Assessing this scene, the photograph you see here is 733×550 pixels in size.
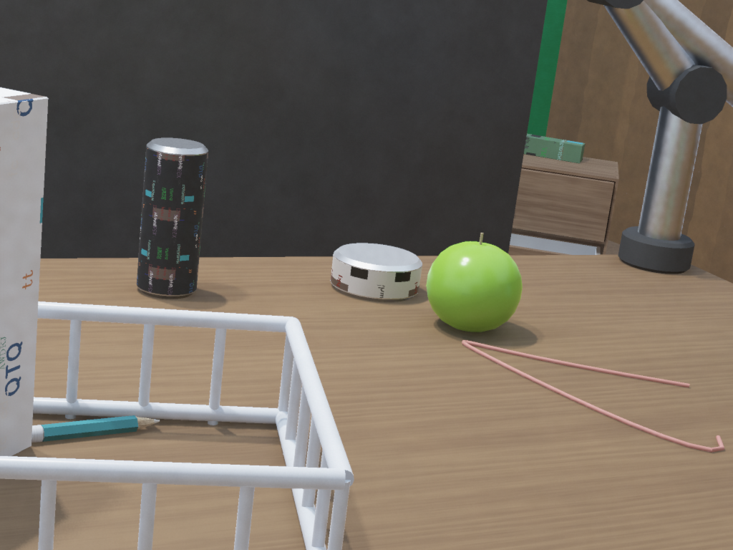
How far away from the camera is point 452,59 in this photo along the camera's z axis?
169.0cm

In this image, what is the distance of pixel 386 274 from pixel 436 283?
7.9cm

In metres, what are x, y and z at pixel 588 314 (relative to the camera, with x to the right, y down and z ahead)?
(0.213, 0.038, 1.202)

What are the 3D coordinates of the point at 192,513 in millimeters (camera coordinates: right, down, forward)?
(-100, 137, 720)

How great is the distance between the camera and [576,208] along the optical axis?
2578 millimetres

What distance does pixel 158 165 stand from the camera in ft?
3.474

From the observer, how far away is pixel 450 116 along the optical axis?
1.715m

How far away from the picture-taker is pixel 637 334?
115.6 centimetres

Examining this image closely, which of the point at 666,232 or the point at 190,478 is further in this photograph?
the point at 666,232

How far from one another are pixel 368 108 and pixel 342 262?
540 millimetres

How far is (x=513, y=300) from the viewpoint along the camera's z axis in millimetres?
1081

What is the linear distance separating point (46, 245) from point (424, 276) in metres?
0.527

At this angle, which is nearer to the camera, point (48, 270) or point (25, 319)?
point (25, 319)

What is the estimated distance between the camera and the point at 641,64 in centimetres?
483.0

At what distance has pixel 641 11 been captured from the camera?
4.274 feet

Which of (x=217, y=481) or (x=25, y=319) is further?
(x=25, y=319)

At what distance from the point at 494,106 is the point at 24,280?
110.0cm
